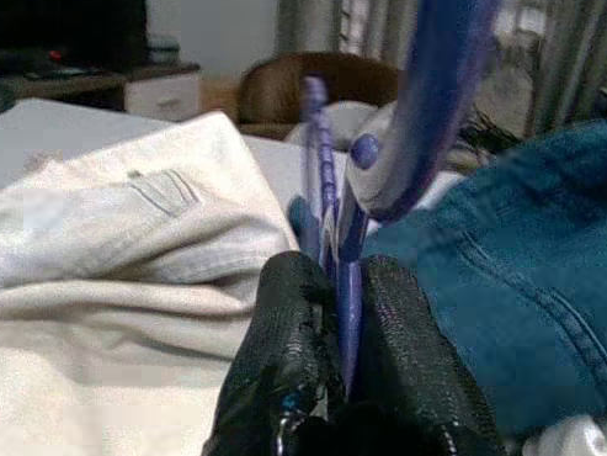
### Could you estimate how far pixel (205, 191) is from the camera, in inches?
13.3 inches.

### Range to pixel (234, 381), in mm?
65 millimeters.

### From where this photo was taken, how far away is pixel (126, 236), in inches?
11.7 inches.

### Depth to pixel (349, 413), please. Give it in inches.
2.5 inches.

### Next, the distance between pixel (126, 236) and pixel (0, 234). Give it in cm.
8.4 centimeters.

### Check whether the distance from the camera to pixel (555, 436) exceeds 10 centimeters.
Yes.

